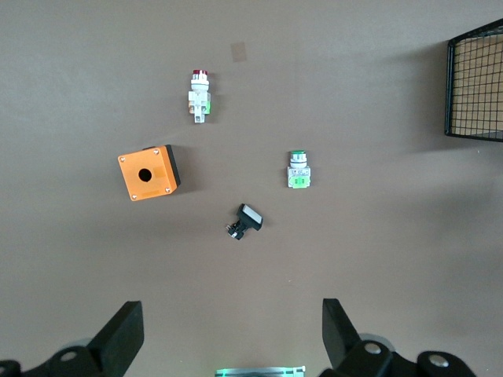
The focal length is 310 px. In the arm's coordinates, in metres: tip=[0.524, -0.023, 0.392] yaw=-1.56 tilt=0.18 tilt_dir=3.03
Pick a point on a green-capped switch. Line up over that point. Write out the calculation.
Green-capped switch: at (299, 172)
Where the gripper would land: (252, 168)
Error right in the image ≈ 0.082 m
Error up in the image ≈ -0.004 m
Image right, in the arm's axes = (cos(yaw), sin(yaw)) = (cos(-1.56), sin(-1.56)) = (0.011, -1.000)
Image up, in the arm's axes = (-sin(yaw), cos(yaw)) = (1.000, 0.011)
Move = error right × image right + error up × image up = 0.082 × (0.011, -1.000) + (-0.004) × (1.000, 0.011) = (-0.003, -0.082) m
Goal = tip + move = (0.524, -0.023) + (-0.003, -0.082) = (0.521, -0.105) m
Distance to move = √((-0.003)² + (-0.082)²) = 0.082 m
Lined up before the move (within 0.02 m)? 0.082 ≥ 0.02, so no
